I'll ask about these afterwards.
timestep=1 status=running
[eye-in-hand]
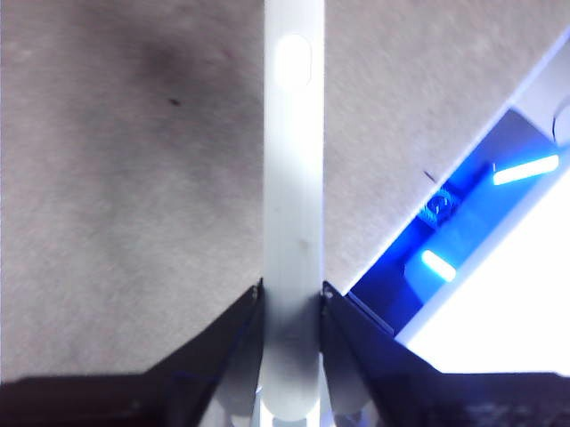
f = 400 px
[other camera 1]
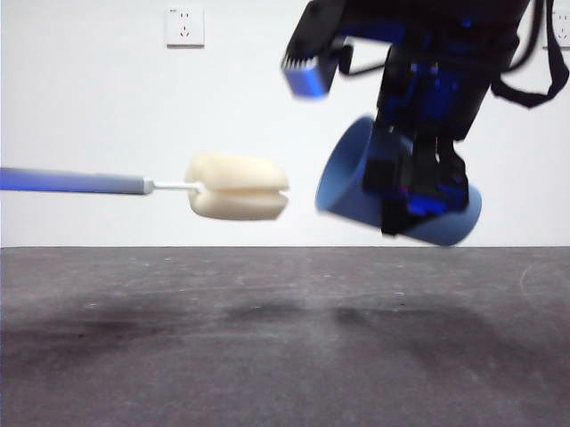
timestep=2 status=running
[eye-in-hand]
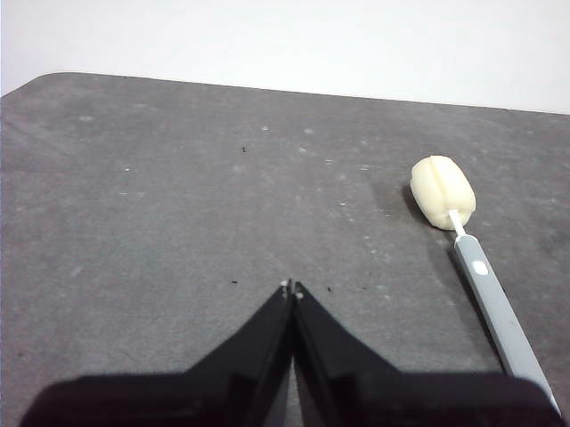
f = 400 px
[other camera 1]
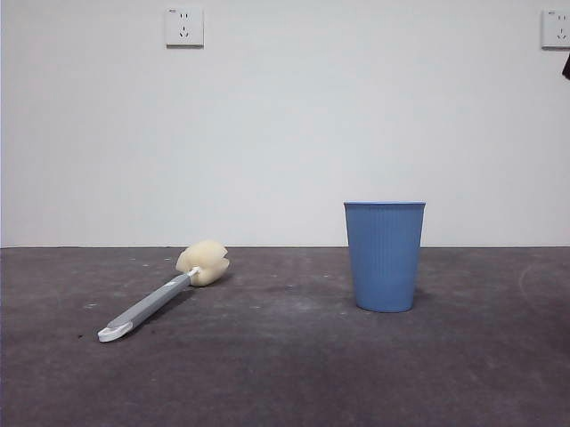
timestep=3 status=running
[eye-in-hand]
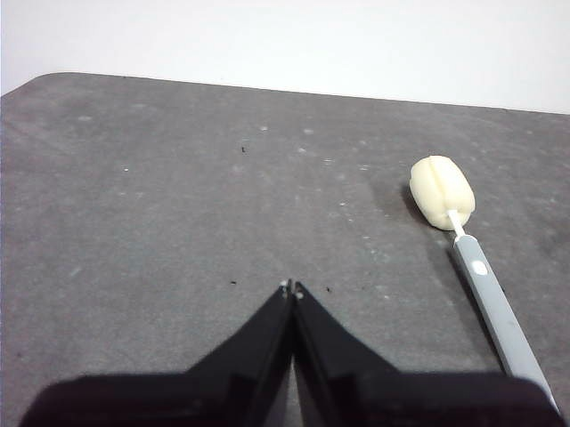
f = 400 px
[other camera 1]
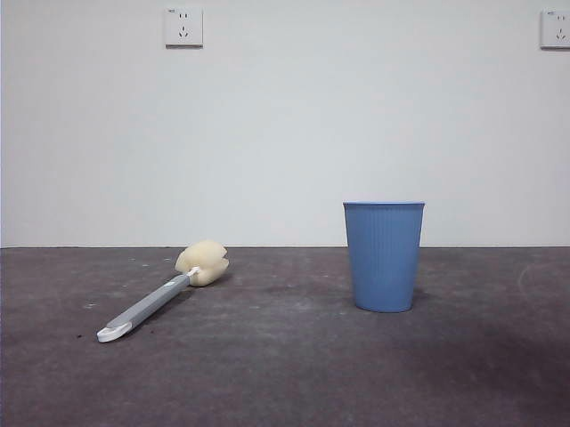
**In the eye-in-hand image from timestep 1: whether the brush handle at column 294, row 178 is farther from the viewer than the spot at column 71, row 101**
no

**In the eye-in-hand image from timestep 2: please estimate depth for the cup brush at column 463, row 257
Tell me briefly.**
Depth: 33.3cm.

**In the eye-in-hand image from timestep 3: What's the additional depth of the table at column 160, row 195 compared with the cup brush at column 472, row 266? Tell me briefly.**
The table at column 160, row 195 is farther by 7.0cm.

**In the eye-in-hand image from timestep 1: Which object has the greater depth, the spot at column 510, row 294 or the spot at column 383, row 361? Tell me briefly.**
The more distant is the spot at column 510, row 294.

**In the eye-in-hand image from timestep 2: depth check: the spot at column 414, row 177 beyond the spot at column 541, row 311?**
yes

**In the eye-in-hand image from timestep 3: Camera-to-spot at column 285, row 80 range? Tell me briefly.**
It's 71.3cm away.

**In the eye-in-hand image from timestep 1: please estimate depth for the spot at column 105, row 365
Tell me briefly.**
The camera is 25.4cm from the spot at column 105, row 365.

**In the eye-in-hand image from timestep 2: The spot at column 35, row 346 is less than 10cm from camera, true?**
no

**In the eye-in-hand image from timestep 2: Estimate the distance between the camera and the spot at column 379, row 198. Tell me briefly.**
Roughly 43.8cm.

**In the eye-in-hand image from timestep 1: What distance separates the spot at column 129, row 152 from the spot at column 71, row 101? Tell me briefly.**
My estimate is 4.6cm.

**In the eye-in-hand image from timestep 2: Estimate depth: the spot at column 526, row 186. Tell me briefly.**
Its depth is about 50.3cm.

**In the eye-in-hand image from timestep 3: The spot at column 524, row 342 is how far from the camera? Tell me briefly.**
Roughly 26.7cm.

